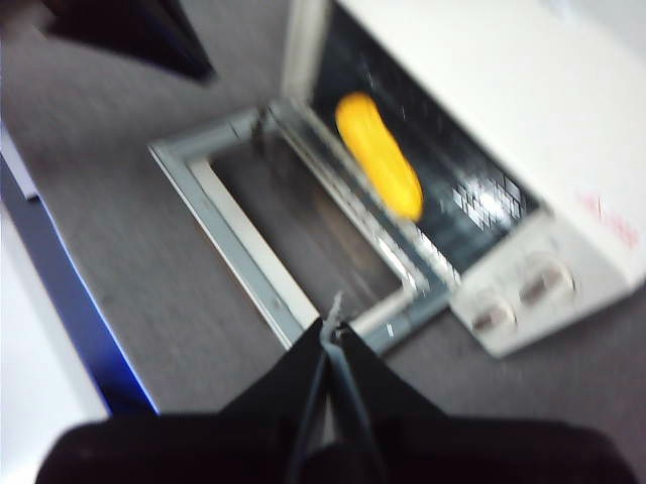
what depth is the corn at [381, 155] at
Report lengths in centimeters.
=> 41.4
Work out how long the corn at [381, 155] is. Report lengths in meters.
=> 0.137
